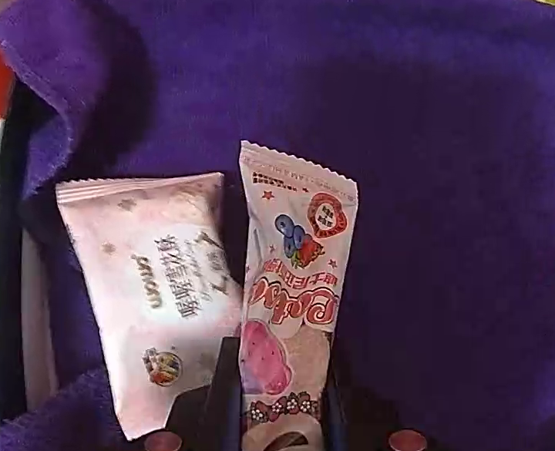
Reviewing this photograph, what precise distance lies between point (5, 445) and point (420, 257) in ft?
0.474

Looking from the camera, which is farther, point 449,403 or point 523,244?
point 523,244

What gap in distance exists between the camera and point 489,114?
7.61 inches

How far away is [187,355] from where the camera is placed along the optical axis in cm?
12.1

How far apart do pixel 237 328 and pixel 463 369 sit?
0.275ft

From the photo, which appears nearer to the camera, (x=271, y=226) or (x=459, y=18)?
(x=271, y=226)

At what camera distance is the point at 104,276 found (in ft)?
0.407

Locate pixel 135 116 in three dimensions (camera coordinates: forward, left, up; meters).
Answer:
(0.163, 0.051, 0.039)

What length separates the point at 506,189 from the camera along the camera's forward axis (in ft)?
0.597

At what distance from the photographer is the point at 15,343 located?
0.112 m

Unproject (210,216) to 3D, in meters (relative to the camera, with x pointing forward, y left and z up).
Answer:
(0.140, 0.020, 0.003)

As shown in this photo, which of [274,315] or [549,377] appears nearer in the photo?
[274,315]

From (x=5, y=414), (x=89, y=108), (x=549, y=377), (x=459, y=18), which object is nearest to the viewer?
(x=5, y=414)

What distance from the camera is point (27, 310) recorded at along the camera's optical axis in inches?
4.84

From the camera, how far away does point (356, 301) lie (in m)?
0.156

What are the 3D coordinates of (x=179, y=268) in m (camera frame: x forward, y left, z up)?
(0.128, 0.027, -0.012)

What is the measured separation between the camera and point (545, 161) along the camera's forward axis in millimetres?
191

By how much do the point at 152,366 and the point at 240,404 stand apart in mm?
35

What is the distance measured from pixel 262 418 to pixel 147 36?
14.5 cm

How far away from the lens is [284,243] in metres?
0.111

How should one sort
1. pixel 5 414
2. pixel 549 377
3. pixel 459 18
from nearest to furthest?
pixel 5 414, pixel 549 377, pixel 459 18

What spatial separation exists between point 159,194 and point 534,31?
0.193 m

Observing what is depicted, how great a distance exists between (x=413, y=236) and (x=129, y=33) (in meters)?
0.132
